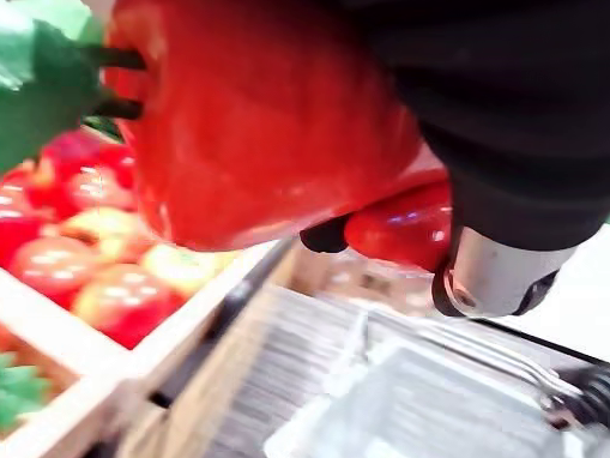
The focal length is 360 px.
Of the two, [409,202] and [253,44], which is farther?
[409,202]

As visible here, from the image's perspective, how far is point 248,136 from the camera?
76 mm

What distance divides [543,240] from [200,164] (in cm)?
7.3

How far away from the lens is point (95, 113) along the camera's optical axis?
67mm

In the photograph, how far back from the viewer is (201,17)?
6.8 cm

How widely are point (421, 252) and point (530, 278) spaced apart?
0.116ft

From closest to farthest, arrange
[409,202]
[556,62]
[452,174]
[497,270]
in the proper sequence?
[556,62]
[452,174]
[497,270]
[409,202]

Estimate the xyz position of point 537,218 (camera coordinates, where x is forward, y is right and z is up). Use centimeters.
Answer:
(6.8, 4.3, 0.2)

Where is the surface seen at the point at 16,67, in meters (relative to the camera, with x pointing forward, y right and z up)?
(0.055, -0.044, 0.024)

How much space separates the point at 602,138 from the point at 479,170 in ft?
0.053

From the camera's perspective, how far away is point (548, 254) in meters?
0.080

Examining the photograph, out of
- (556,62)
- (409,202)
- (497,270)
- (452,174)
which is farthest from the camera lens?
(409,202)

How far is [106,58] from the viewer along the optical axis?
0.066 meters

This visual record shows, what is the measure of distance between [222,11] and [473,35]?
46 millimetres

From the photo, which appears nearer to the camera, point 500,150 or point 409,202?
point 500,150

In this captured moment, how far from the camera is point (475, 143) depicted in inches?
2.40

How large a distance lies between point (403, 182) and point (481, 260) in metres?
0.028

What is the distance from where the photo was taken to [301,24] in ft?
0.233

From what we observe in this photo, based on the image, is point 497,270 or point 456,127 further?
point 497,270

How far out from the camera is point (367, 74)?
0.248ft

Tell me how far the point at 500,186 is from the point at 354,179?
34 mm

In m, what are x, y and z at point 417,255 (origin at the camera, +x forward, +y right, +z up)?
(0.123, 0.038, -0.009)

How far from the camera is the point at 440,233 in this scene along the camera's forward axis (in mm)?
117
